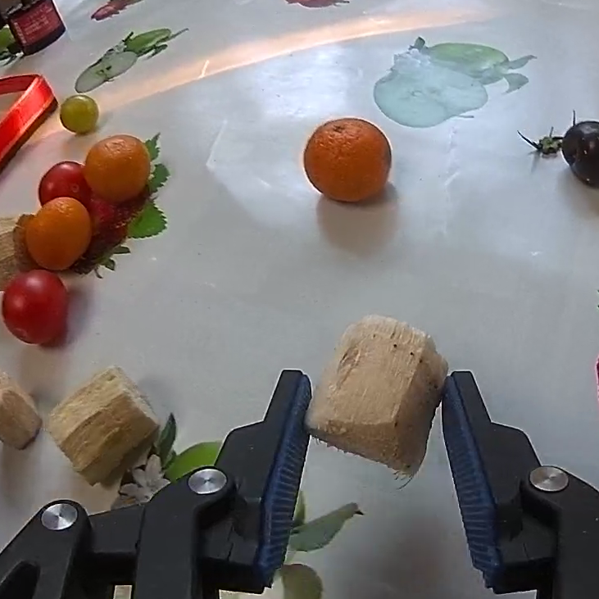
**Turning the picture 90 degrees anticlockwise into portrait, which half would hold the dark plum, the top or bottom?**
top

**Suppose the image were accidentally flipped top-to-bottom. On which side of centre would the dark plum then be, left or right?**
right

